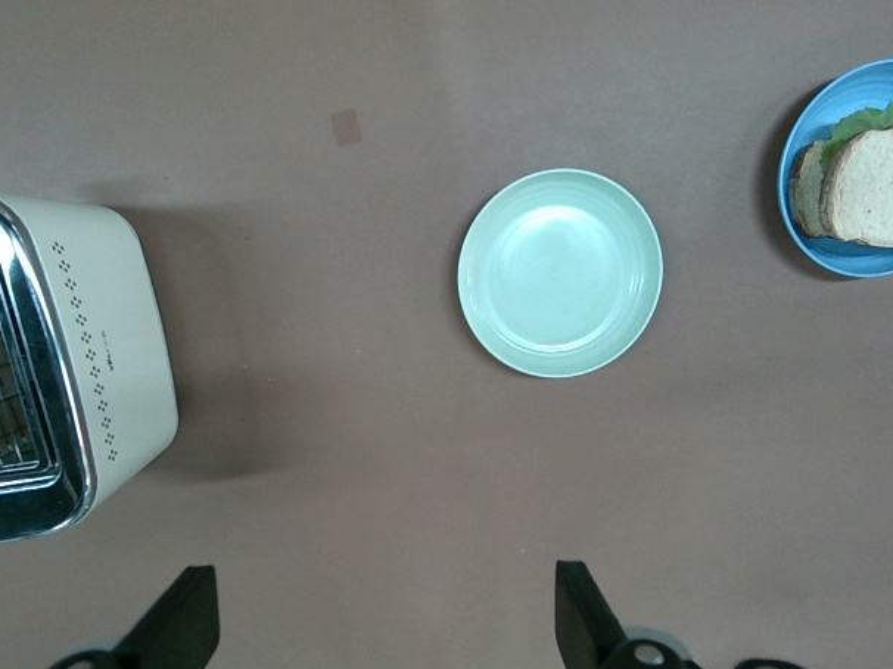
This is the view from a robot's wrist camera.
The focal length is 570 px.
Input: Do you need to move left to be aligned with the toaster? (Y/N)
Output: Y
Input: what depth is the toaster at
Answer in cm. Tell me briefly.
Output: It's 39.7 centimetres away.
